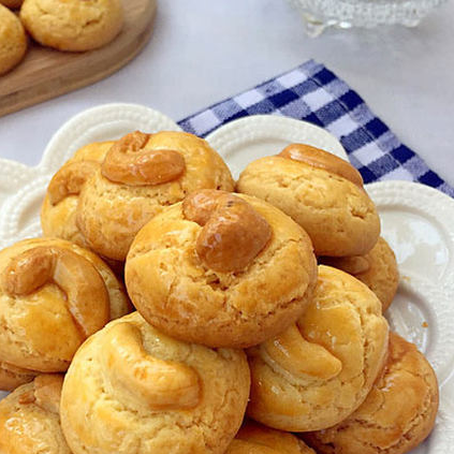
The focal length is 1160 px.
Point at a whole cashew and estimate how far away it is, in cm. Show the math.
Location: (66, 278)
Endpoints: (12, 258), (108, 308)
Size in the image = sqrt((108 - 12)**2 + (308 - 258)**2) = 108 px
Physical size ~ 2.7 cm
Distance = focal length * physical size / size in the image = 1160 * 2.7 / 108 = 29.0 cm
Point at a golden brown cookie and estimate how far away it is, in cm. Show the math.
Location: (220, 271)
Endpoints: (126, 268), (315, 271)
Size in the image = sqrt((315 - 126)**2 + (271 - 268)**2) = 189 px
Physical size ~ 4.3 cm
Distance = focal length * physical size / size in the image = 1160 * 4.3 / 189 = 26.4 cm
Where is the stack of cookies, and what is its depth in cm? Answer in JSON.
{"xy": [192, 350], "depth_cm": 26.8}
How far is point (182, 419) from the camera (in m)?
0.26
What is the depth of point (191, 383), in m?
0.26
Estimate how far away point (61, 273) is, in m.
0.29
